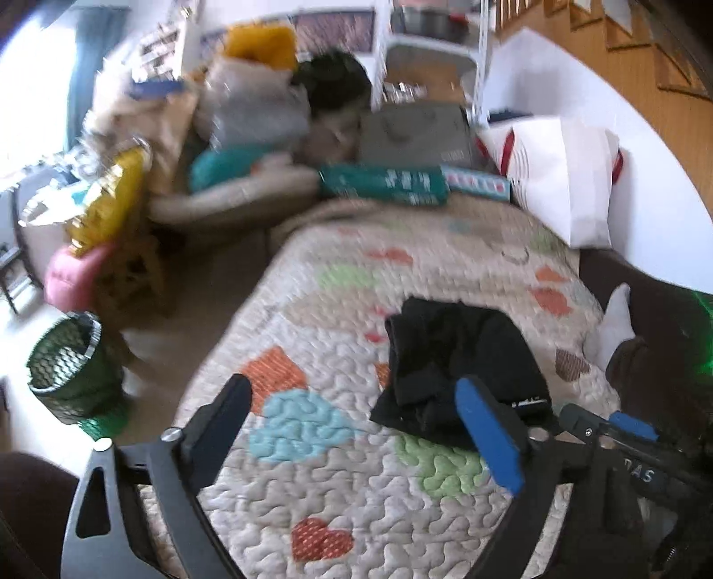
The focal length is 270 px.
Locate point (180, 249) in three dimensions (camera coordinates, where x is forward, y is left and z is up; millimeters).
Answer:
(1206, 909, 260)

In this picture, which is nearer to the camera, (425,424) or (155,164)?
(425,424)

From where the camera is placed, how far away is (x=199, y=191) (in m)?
0.625

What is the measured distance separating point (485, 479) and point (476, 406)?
0.554ft

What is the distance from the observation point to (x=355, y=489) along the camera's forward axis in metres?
0.180

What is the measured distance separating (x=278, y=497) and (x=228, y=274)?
1.040m

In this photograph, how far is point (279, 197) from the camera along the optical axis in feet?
1.986

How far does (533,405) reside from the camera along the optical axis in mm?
188

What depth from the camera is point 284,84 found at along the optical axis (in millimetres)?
717

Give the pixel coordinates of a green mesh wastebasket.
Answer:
(66,374)

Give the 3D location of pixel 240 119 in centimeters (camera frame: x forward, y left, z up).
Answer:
(61.5, 32.7, 51.8)

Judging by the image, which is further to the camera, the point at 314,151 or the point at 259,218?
the point at 314,151

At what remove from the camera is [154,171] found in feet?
1.942

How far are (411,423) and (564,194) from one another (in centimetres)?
63.8

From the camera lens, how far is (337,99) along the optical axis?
928mm

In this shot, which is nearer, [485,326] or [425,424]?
[425,424]

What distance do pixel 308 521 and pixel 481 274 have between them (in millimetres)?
447

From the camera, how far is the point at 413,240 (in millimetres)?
564
